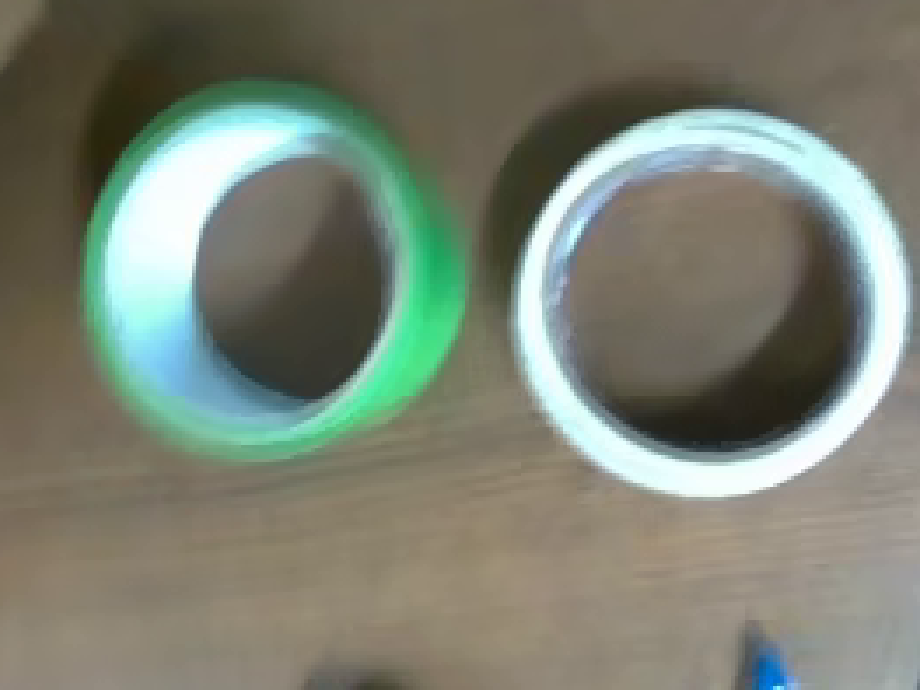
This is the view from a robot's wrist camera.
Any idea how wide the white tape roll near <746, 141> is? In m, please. 0.091 m
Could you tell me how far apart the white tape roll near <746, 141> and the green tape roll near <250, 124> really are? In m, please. 0.125 m
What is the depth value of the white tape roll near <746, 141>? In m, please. 0.279 m
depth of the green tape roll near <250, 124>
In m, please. 0.295 m
